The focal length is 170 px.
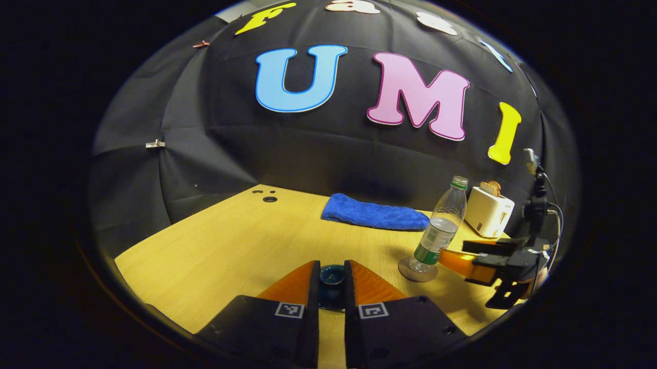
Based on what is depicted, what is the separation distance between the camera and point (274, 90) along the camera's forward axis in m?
0.460

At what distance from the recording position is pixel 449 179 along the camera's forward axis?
502 millimetres

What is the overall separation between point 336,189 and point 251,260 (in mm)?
438

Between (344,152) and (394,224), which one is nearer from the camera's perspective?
(394,224)

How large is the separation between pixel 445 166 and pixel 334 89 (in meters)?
0.497

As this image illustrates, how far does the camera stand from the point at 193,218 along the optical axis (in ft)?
1.159

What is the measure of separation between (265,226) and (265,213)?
81 mm

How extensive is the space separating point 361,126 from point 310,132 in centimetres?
17.6

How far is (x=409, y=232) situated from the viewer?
439 millimetres

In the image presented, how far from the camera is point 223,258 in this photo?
25.2cm

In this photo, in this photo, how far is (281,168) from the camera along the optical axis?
2.090 feet

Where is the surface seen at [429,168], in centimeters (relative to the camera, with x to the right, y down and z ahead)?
(36.6, -7.3, 50.9)

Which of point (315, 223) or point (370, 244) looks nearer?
point (370, 244)

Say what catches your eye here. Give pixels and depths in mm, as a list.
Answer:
- bottle (442, 230): 214 mm
- dark blue teacup lid (331, 277): 117 mm
- wooden table (220, 246): 285 mm

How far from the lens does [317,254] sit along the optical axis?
0.328 meters

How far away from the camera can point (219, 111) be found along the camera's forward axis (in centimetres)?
52.3

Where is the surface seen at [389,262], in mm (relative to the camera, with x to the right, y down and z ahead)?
(136, 192, 307)

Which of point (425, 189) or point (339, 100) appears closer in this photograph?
point (339, 100)
